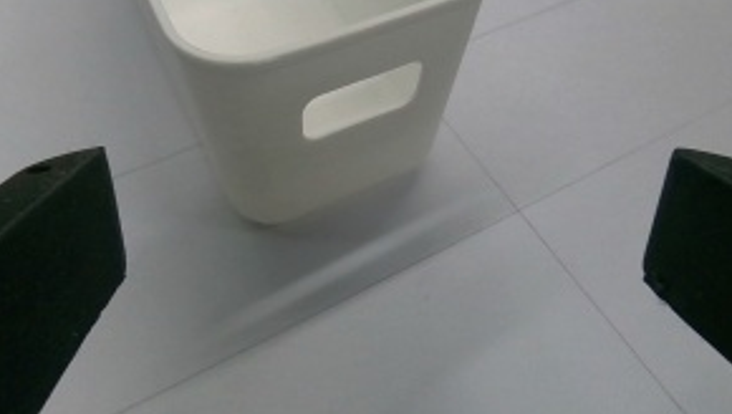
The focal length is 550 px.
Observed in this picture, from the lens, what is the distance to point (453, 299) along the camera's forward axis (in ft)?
0.668

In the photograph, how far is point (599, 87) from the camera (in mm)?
265

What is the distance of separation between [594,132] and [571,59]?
4.6 centimetres

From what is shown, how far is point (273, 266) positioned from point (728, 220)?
0.157 meters

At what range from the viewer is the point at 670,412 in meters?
0.186

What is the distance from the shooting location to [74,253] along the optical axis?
0.077m

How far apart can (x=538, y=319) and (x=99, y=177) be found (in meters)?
0.163

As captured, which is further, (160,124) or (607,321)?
(160,124)

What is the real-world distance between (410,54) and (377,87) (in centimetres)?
9.5

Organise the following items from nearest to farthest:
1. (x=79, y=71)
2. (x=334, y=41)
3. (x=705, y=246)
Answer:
1. (x=705, y=246)
2. (x=334, y=41)
3. (x=79, y=71)

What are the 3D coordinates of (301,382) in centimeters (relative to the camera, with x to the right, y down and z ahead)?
(-2.2, 5.9, 18.4)

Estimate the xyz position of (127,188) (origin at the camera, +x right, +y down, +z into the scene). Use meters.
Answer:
(-0.098, -0.008, 0.222)

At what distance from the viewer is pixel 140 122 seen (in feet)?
0.791

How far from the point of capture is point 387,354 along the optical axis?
191 millimetres

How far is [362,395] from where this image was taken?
183mm

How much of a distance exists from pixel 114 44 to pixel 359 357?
0.195m

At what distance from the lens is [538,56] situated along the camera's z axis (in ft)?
0.901

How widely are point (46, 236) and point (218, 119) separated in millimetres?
90

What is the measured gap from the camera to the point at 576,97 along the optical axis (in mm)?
261

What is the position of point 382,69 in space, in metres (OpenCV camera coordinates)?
(0.005, -0.040, 0.159)

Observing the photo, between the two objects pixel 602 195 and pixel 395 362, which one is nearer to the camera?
pixel 395 362

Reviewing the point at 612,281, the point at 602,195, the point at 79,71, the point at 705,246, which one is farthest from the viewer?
the point at 79,71

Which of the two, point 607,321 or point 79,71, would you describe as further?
point 79,71
